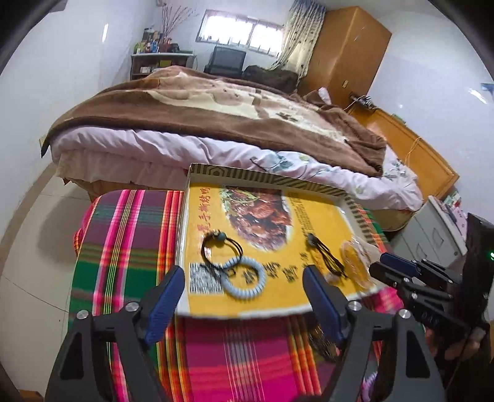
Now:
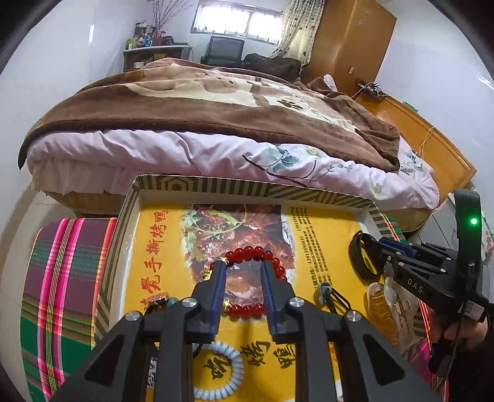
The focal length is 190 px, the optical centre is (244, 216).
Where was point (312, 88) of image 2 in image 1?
[307, 100]
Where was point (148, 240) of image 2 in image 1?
[199, 203]
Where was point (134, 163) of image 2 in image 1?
[162, 159]
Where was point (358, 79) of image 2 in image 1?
[351, 92]
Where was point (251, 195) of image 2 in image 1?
[263, 182]
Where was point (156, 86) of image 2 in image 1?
[174, 95]
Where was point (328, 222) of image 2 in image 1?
[313, 203]
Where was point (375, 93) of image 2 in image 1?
[367, 106]
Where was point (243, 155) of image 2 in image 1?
[250, 159]
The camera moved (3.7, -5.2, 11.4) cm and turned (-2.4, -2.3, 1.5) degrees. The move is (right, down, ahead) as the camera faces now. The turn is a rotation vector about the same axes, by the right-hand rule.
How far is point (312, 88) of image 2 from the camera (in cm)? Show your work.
Match in image 1: (307, 100)
Lens distortion: too large to triangulate
Depth by eye ~ 144.8 cm
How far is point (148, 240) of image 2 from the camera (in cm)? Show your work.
Match in image 1: (199, 203)
Lens distortion: too large to triangulate
Depth by eye ~ 17.0 cm
